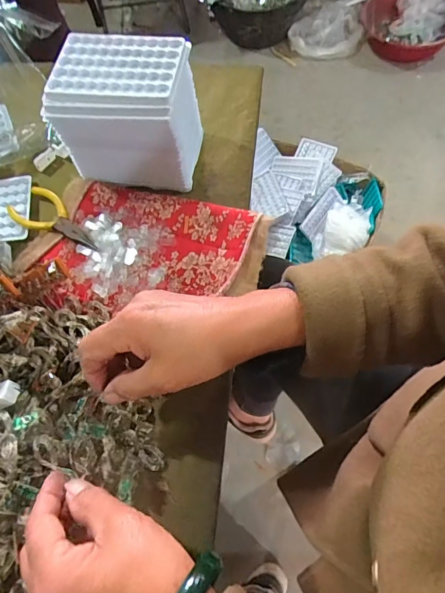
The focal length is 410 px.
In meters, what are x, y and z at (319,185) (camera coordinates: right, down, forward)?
(0.226, -0.257, 0.949)

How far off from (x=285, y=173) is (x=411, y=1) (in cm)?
103.7

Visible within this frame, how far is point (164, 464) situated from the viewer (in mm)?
345

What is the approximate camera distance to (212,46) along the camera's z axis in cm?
153.9

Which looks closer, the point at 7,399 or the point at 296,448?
the point at 7,399

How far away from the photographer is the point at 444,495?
0.662ft

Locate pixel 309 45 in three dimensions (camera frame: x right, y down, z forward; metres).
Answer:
(0.318, -0.923, 1.507)

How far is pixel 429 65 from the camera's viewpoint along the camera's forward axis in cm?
144.0

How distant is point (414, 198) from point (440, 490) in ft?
3.84

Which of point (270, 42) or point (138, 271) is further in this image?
point (270, 42)

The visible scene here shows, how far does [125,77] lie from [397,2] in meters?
1.54

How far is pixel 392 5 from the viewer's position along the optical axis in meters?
1.47

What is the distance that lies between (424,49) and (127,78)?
56.98 inches

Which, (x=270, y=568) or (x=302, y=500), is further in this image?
(x=270, y=568)

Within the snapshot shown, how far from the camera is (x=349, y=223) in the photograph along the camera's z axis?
35.18 inches

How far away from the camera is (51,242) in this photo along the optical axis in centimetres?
42.7

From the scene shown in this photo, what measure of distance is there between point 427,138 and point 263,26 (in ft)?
2.34

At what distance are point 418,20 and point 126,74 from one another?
155.1cm

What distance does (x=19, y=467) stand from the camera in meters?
0.33

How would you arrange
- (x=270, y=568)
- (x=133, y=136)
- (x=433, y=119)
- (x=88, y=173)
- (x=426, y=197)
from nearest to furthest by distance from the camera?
1. (x=133, y=136)
2. (x=88, y=173)
3. (x=270, y=568)
4. (x=426, y=197)
5. (x=433, y=119)

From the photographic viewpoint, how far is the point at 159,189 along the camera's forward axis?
47.4cm

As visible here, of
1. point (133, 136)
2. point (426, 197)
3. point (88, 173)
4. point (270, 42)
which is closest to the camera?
point (133, 136)

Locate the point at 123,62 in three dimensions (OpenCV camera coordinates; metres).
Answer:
(-0.095, -0.223, 0.390)
